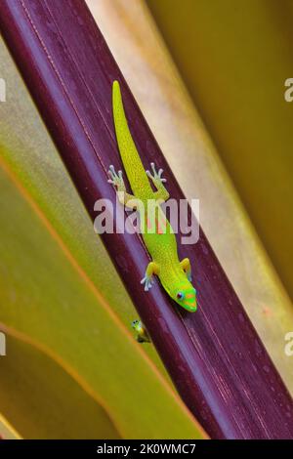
The small gecko at 149,220 — real length?
(a) 0.110 m
(b) 0.056 m
=> (a) 0.110 m
Would you mind estimating how wide the small gecko at 149,220 is? Give it in meters.
=> 0.017 m.
